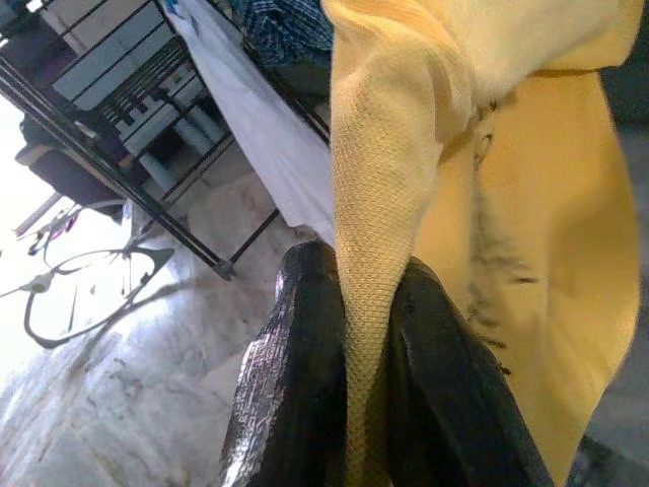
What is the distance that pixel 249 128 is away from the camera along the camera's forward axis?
29.77 inches

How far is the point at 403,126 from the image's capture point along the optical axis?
7.2 cm

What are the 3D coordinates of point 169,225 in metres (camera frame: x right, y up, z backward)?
(-0.461, 0.049, -1.199)

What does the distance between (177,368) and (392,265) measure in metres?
1.245

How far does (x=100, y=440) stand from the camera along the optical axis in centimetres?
114.7

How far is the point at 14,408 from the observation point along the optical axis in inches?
57.69

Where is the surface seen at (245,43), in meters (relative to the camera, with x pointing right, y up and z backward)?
(-0.156, 0.381, -0.782)

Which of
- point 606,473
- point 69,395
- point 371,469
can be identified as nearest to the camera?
point 371,469

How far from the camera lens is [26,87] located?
1037 millimetres

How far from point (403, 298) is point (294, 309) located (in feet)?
0.057

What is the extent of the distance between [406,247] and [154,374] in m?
1.313

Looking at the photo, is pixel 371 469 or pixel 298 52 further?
pixel 298 52

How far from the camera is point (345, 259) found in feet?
0.226

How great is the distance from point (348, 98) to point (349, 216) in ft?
0.071

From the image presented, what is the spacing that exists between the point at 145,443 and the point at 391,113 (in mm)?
1233

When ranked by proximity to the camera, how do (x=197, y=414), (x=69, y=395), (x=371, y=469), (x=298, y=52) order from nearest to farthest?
(x=371, y=469) → (x=298, y=52) → (x=197, y=414) → (x=69, y=395)

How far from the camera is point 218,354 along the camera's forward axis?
1.130m

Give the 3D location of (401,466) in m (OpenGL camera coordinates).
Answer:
(0.011, -0.034, -0.062)

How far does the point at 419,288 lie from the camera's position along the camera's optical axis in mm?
67

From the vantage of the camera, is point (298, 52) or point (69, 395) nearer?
point (298, 52)

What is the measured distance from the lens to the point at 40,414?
1364mm

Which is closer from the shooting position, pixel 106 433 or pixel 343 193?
pixel 343 193
